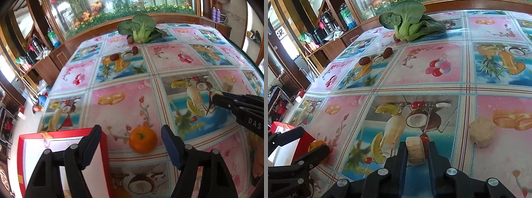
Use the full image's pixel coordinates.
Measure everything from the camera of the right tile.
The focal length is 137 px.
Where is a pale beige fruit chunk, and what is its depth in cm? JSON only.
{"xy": [416, 150], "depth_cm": 11.5}
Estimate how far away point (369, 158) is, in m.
0.141
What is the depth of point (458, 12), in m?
0.329
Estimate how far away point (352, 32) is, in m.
1.111
